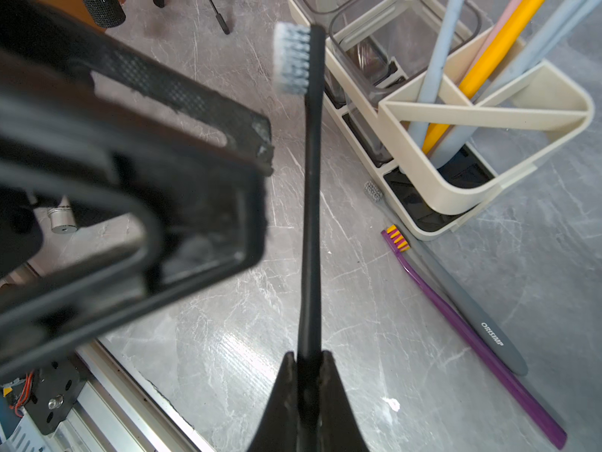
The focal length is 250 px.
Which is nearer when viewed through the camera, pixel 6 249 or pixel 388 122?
pixel 6 249

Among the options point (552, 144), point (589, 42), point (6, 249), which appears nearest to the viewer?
point (6, 249)

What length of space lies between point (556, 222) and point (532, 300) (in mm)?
64

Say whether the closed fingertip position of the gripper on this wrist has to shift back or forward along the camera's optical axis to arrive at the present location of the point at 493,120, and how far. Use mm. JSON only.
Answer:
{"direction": "forward", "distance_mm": 37}

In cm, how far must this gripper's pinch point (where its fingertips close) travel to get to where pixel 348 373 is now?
15.0

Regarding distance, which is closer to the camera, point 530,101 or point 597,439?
point 530,101

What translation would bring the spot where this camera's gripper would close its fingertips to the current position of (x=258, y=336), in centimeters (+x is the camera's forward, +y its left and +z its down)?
(15.7, 4.5, 5.2)

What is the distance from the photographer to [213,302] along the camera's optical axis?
275 mm

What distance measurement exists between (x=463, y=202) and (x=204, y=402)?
27.7 cm

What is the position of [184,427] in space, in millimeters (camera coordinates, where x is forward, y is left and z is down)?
(255, 113, 183)

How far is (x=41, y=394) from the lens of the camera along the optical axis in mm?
298

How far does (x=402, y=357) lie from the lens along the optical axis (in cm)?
21.4

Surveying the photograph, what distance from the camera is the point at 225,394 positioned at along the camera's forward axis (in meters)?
0.249

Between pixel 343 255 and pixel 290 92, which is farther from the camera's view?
pixel 343 255

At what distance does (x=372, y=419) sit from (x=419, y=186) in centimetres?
18.2

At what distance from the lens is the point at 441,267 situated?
21.7 centimetres

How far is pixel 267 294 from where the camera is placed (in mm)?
260

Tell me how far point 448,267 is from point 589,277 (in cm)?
9.8

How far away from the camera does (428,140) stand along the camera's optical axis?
184 millimetres

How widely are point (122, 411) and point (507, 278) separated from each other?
395 millimetres

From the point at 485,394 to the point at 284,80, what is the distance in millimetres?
248

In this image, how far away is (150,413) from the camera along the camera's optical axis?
0.887 feet

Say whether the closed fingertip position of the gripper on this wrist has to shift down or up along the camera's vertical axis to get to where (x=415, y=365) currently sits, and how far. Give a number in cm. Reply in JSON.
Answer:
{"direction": "down", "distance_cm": 5.9}

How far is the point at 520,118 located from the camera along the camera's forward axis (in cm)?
12.8

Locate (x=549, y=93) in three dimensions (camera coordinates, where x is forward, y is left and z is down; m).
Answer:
(0.129, -0.132, -0.065)

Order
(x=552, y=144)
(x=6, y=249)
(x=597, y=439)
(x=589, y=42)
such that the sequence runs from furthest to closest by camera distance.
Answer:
(x=589, y=42), (x=597, y=439), (x=552, y=144), (x=6, y=249)

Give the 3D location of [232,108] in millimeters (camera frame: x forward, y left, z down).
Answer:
(79, 21, -34)
